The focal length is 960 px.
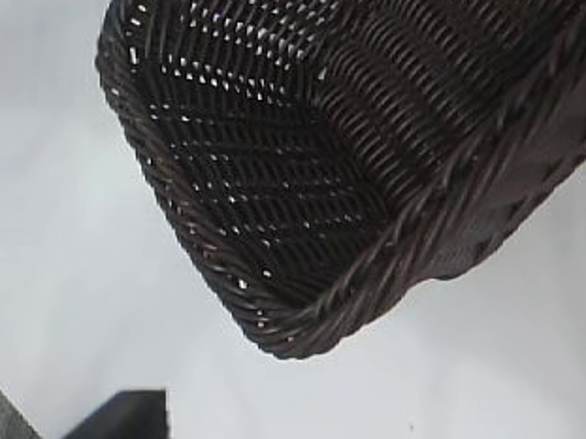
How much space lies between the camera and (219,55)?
42.7 cm

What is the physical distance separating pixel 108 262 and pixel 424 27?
0.243 meters

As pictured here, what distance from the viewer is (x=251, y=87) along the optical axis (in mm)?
437

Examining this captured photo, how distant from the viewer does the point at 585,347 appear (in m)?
0.338

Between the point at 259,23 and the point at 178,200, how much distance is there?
0.111 m

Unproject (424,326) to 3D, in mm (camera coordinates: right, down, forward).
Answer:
(53, 44, 390)

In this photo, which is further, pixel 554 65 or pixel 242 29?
pixel 242 29

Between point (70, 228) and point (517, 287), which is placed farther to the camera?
point (70, 228)

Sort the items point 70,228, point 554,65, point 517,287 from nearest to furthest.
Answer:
point 554,65 < point 517,287 < point 70,228

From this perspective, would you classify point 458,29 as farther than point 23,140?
No

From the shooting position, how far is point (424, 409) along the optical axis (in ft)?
1.245

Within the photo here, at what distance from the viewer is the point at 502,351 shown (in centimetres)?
36.2

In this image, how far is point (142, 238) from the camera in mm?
544

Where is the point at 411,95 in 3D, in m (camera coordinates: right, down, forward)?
(0.051, -0.053, 0.409)

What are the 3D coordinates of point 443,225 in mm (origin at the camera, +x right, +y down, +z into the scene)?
(42, 2, 265)

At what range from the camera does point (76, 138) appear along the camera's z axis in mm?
619

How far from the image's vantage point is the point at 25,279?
0.619 m

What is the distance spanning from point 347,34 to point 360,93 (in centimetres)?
3.2

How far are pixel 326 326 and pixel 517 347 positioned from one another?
0.348 feet

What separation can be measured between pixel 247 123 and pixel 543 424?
179 millimetres

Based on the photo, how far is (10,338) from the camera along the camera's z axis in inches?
24.18

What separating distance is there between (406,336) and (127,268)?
206 millimetres

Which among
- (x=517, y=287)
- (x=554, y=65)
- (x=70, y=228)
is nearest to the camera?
(x=554, y=65)
